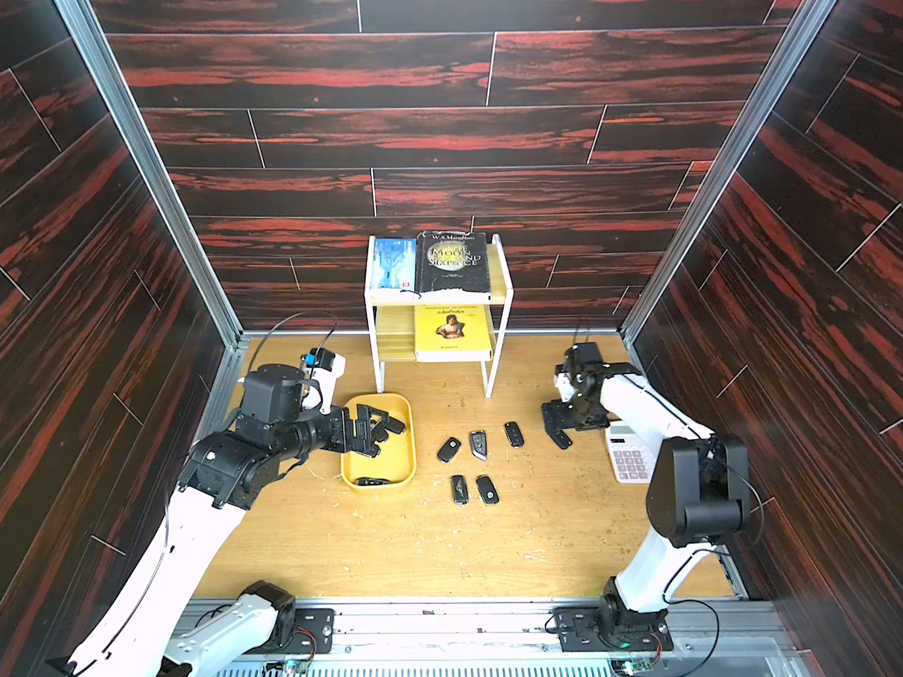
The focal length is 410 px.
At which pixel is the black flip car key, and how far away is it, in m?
(448, 450), 0.981 m
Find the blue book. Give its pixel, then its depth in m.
(398, 273), 0.864 m
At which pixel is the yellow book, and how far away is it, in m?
(445, 332), 0.968 m
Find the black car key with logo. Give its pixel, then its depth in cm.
(487, 489), 91.4 cm
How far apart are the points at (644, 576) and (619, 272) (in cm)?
78.7
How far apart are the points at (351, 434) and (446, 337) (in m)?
0.437
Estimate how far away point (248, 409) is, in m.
0.484
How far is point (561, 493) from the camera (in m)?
0.922
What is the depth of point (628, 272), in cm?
110.0
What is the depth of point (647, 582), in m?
0.594
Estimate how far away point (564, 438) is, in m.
0.994
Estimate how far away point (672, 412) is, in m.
0.568
